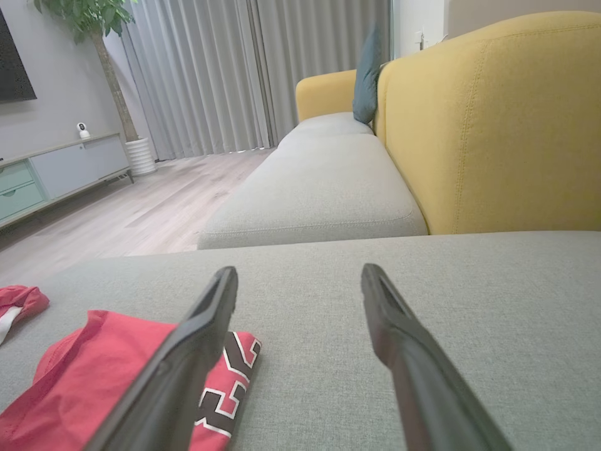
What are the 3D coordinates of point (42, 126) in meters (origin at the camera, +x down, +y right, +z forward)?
(-0.849, -2.199, 2.595)

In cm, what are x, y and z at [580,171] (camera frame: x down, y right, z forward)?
(-9.3, 48.5, 53.5)

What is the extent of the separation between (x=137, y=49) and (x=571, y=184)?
4.425m

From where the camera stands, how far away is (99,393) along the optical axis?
0.254m

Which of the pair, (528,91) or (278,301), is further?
(528,91)

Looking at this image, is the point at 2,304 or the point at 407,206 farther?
the point at 407,206

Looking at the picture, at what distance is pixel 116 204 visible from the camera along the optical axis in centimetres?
248.8

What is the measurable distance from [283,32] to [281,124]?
94.3 centimetres

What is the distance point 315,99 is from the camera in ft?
9.376

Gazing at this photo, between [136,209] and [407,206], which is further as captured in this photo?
[136,209]

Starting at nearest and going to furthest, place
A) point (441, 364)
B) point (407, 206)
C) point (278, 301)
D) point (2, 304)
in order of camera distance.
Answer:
point (441, 364)
point (278, 301)
point (2, 304)
point (407, 206)

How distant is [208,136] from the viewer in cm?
400.7

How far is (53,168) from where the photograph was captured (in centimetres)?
226.9

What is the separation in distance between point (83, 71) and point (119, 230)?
7.262 feet

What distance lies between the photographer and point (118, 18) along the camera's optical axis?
290.9cm

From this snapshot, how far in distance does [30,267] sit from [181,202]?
99.3cm

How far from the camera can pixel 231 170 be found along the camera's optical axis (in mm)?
2993

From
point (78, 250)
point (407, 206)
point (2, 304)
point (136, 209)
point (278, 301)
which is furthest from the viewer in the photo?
point (136, 209)

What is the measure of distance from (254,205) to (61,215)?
2.392 meters

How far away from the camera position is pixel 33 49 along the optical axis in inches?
100.80

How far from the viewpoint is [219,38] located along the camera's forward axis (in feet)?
11.661

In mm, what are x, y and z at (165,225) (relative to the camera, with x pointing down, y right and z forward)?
(-1, -823, 1870)

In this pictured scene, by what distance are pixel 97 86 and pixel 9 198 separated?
1.830 meters
